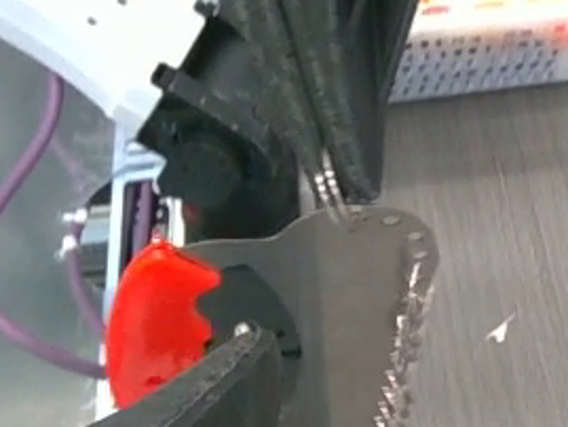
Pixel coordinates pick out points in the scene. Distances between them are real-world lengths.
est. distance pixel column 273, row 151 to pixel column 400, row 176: 0.14 meters
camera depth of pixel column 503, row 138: 0.60 meters
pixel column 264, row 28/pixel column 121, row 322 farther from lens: pixel column 121, row 322
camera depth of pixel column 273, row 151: 0.47 meters
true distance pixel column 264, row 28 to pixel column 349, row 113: 0.03 meters
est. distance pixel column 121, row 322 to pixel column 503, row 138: 0.39 meters
